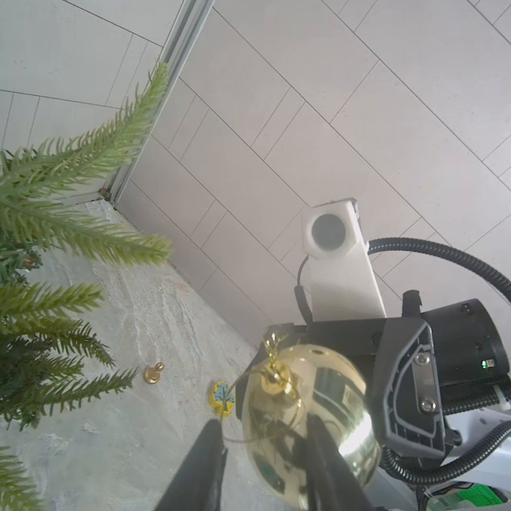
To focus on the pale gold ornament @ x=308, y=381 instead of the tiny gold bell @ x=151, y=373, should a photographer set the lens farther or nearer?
nearer
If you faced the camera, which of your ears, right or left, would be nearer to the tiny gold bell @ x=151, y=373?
right
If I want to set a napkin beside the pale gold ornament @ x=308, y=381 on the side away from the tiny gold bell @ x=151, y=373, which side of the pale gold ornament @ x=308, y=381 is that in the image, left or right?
right
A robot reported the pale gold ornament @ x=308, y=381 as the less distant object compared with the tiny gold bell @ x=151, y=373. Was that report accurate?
yes
